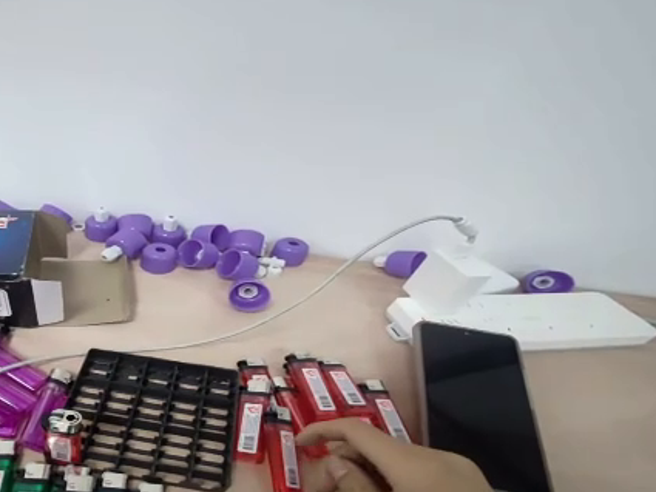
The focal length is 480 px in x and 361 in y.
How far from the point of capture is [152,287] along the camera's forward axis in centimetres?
44.5

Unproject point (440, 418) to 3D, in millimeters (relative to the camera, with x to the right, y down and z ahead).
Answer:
(193, 420, 960)

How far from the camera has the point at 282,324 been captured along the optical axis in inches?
17.58

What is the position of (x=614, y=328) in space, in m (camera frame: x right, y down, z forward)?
(0.242, 0.109, 0.563)

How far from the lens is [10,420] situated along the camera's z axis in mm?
256

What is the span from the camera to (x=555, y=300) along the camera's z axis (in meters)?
0.578

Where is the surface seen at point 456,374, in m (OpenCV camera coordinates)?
(0.216, 0.314, 0.982)

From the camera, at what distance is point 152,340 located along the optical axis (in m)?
0.366

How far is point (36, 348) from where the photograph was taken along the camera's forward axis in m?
0.317

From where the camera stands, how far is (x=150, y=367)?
342 mm

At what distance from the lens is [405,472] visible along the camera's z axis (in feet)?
0.805

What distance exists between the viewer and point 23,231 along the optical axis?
1.140 ft
